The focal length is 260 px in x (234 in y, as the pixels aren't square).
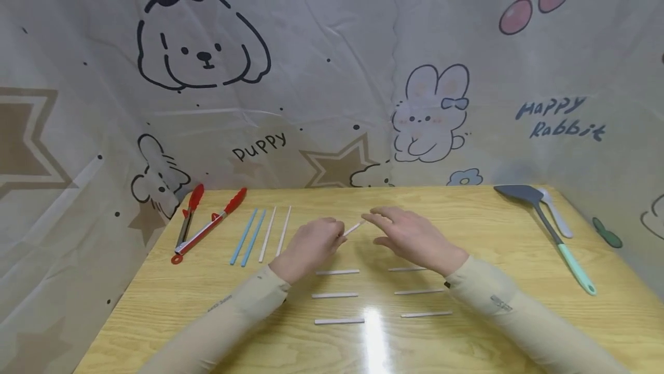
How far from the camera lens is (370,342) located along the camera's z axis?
0.415 m

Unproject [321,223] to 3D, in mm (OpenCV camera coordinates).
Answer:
(-18, 64, 416)

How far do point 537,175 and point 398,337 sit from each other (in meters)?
0.564

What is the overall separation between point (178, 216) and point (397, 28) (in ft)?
2.160

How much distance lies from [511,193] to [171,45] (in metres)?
0.816

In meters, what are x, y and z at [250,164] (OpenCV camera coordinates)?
(-0.207, -0.065, 0.642)

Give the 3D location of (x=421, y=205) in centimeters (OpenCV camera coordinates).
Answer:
(22.3, 4.8, 64.3)

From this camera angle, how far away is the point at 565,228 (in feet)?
1.867

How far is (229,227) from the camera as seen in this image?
61.3 cm

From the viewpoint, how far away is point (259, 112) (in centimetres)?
52.9

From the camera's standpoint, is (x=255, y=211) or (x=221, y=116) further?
(x=255, y=211)

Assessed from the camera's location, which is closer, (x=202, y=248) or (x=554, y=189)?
(x=202, y=248)

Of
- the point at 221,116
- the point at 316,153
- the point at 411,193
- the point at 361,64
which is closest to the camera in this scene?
the point at 361,64

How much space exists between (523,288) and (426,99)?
1.473 feet

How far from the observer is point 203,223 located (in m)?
0.620

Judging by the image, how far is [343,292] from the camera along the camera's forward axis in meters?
0.485

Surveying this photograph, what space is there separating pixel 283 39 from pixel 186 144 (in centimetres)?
35.1

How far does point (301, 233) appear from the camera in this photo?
40.4 centimetres

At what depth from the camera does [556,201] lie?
62.8 cm

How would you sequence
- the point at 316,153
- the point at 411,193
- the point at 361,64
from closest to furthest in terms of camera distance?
the point at 361,64
the point at 316,153
the point at 411,193

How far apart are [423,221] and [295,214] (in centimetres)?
32.0

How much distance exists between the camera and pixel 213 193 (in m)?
0.711

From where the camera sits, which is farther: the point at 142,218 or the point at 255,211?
the point at 255,211
